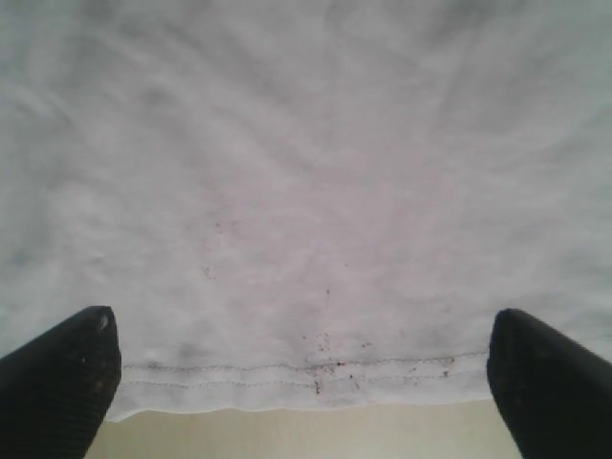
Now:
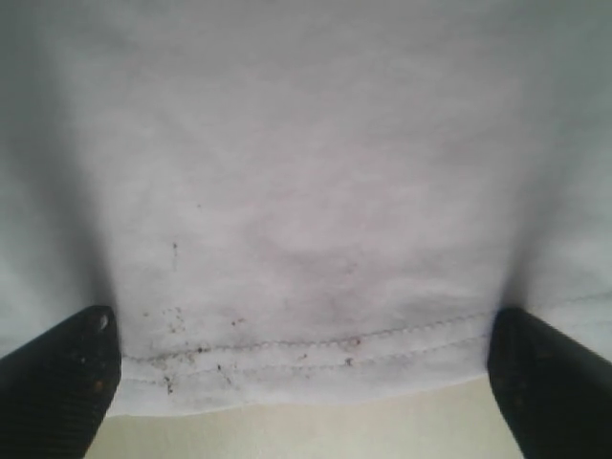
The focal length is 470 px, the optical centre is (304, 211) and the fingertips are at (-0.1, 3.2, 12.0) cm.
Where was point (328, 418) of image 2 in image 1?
[427, 415]
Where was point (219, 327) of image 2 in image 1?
[353, 348]
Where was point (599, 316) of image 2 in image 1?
out of view
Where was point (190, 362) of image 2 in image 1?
[331, 372]
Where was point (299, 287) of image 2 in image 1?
[411, 321]
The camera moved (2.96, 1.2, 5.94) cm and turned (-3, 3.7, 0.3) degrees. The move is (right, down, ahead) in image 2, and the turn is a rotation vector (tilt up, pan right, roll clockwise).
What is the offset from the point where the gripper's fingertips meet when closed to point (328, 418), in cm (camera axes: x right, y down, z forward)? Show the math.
Same point in image 1: (427, 415)
Lens distortion: small
Without the rotation = (427, 415) rotated by (3, -3.7, -0.3) degrees = (394, 383)
Parallax in x = 394 - 328 = 66 px
Pixels from centre = 394 - 304 = 90 px
Depth = (focal length × move right - pixels from centre × move ahead) / parallax = (470 × 2.96 - 90 × 5.94) / 66 = (1391.2 - 534.6) / 66 = 856.6 / 66 = 13.0 cm
Right of the camera = (x - centre x) × depth / focal length = (328 - 304) × 13.0 / 470 = 0.7 cm
Down from the camera = (y - centre y) × depth / focal length = (418 - 211) × 13.0 / 470 = 5.7 cm
Offset = (right, down, depth) - fingertips = (0.7, 5.7, 13.0) - (-0.1, 3.2, 12.0) = (0.8, 2.5, 1.0) cm
Between the fingers? no
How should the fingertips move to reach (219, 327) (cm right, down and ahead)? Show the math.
Same point in image 1: (353, 348)
Lens distortion: small
Without the rotation = (353, 348) rotated by (3, -3.7, -0.3) degrees = (323, 321)
Parallax in x = 323 - 219 = 104 px
Pixels from centre = 323 - 304 = 19 px
Depth = (focal length × move right - pixels from centre × move ahead) / parallax = (470 × 2.96 - 19 × 5.94) / 104 = (1391.2 - 112.86) / 104 = 1278.34 / 104 = 12.3 cm
Right of the camera = (x - centre x) × depth / focal length = (219 - 304) × 12.3 / 470 = -2.2 cm
Down from the camera = (y - centre y) × depth / focal length = (327 - 211) × 12.3 / 470 = 3.0 cm
Offset = (right, down, depth) - fingertips = (-2.2, 3.0, 12.3) - (-0.1, 3.2, 12.0) = (-2.1, -0.2, 0.3) cm
Between the fingers? maybe
